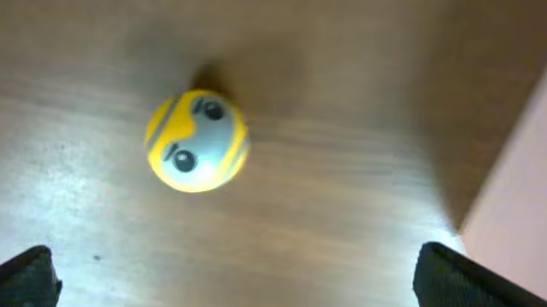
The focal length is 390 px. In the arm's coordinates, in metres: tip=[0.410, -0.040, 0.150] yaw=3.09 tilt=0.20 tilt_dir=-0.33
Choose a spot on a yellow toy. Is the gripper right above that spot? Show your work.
Yellow toy: pixel (197, 139)
Going straight down, the gripper lands at: (287, 82)
Offset right in the image: about -0.045 m
Offset up in the image: about -0.021 m
Image right, in the arm's axes = (cos(yaw), sin(yaw)) = (cos(3.09), sin(3.09)) = (-0.999, 0.052)
Image up, in the arm's axes = (-sin(yaw), cos(yaw)) = (-0.052, -0.999)
Move = offset right * image right + offset up * image up = -0.045 * (-0.999, 0.052) + (-0.021) * (-0.052, -0.999) = (0.046, 0.019) m
New position = tip + move = (0.410, -0.040) + (0.046, 0.019) = (0.456, -0.021) m
Distance to move = sqrt(0.046^2 + 0.019^2) = 0.050 m
Lined up (within 0.02 m)? 0.050 >= 0.02, so no
